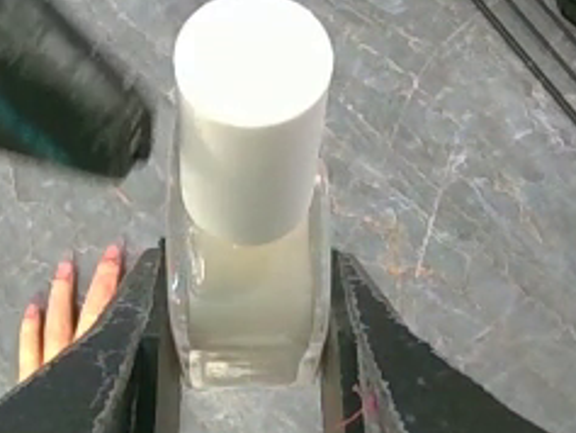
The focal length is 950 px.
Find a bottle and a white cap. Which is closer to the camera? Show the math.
Bottle: at (249, 246), depth ≈ 11.6 cm
White cap: at (253, 52), depth ≈ 9.4 cm
Compare the depths: 9.4 < 11.6
Closer: white cap
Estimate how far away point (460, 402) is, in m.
0.095
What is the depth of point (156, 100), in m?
0.626
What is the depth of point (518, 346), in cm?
53.6
